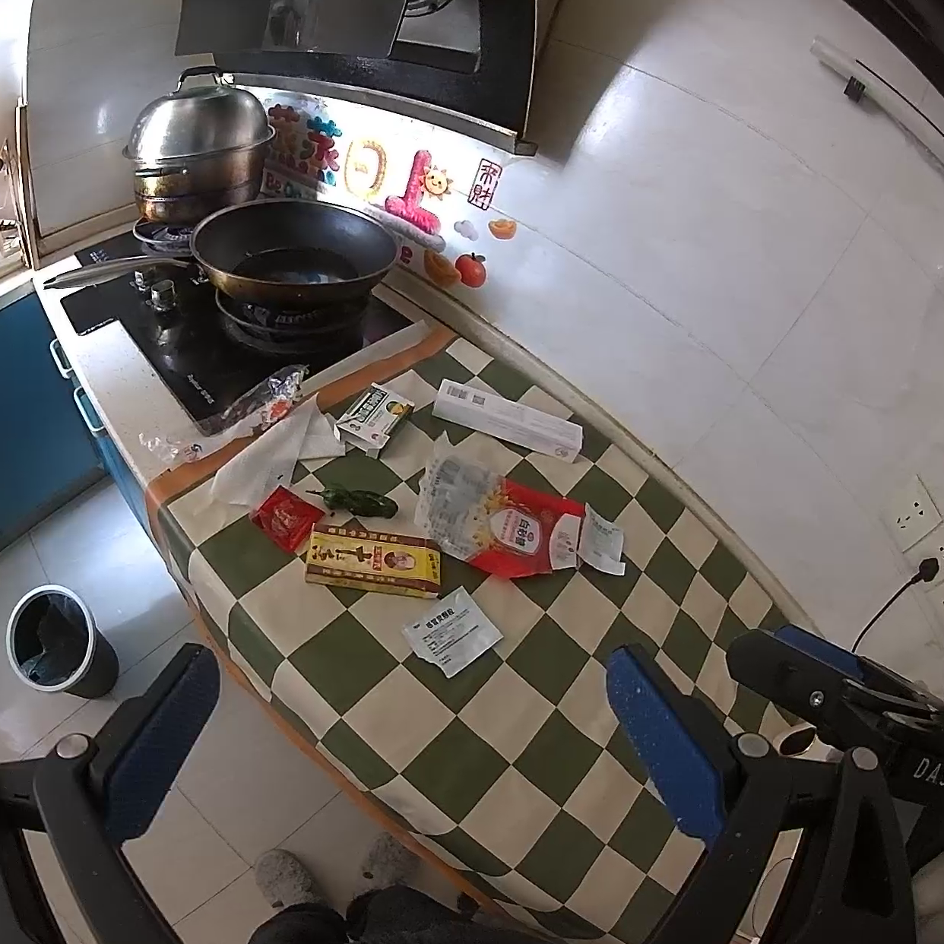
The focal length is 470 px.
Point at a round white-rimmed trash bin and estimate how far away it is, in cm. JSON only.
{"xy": [55, 645], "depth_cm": 87.2}
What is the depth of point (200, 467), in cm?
50.9
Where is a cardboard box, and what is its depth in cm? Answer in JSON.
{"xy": [342, 556], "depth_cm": 47.3}
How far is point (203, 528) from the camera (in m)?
0.471
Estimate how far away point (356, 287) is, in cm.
57.1
